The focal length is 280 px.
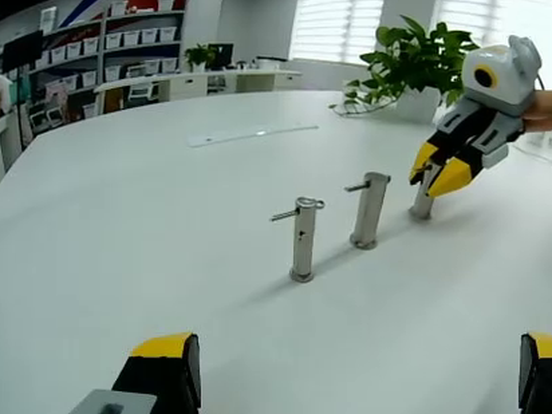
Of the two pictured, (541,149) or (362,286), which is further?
(541,149)

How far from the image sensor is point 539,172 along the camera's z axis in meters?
0.505

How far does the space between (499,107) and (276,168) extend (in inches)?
11.49

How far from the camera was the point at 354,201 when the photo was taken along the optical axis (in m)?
0.314

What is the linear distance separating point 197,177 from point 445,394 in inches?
13.73

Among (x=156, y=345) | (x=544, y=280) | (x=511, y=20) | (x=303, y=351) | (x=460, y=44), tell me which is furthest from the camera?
(x=511, y=20)

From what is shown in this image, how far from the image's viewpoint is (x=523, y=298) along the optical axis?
0.540 feet

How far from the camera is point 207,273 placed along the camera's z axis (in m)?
0.211

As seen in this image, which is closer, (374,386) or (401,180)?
(374,386)

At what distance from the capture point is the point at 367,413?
113 mm

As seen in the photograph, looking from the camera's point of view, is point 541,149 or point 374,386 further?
point 541,149

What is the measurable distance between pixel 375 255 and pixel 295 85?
3353mm

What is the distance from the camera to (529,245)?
22.9 centimetres

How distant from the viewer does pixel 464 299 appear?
17.6 cm

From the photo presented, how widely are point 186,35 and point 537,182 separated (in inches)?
210.52

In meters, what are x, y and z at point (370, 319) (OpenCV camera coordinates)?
(0.060, 0.075, 0.170)

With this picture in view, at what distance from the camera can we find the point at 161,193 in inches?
12.75

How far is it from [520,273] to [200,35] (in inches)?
216.74

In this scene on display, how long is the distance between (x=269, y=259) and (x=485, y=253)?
0.693 feet

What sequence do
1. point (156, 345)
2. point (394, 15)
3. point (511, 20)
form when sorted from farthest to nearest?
point (394, 15) → point (511, 20) → point (156, 345)

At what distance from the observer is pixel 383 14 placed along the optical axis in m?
2.373

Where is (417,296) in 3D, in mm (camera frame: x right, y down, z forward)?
(102, 68, 184)

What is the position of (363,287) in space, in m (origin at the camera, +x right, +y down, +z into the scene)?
(0.063, 0.060, 0.197)
